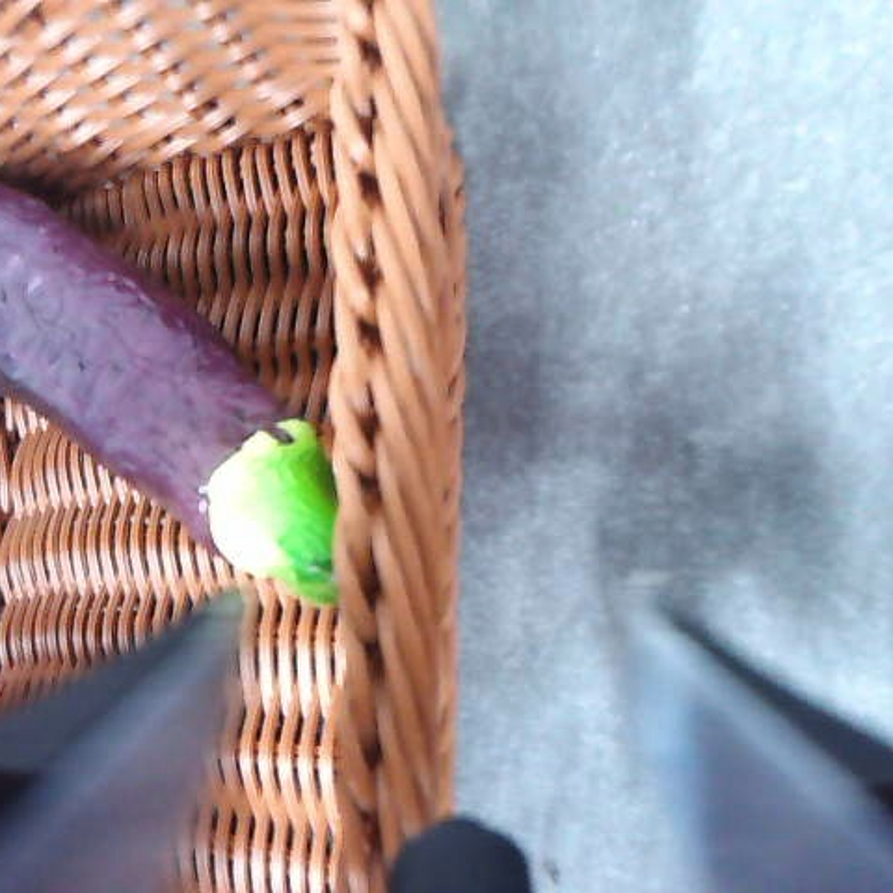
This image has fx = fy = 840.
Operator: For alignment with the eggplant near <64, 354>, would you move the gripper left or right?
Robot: Left
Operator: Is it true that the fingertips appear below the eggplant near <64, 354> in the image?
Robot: Yes
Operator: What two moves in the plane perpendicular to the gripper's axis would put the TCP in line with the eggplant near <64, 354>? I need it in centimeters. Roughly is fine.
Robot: 7 cm to the left, 3 cm up
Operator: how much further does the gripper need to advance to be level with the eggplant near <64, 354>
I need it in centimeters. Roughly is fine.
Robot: 4 cm
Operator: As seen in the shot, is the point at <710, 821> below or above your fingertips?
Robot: Below
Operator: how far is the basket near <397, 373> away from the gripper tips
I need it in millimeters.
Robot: 44 mm
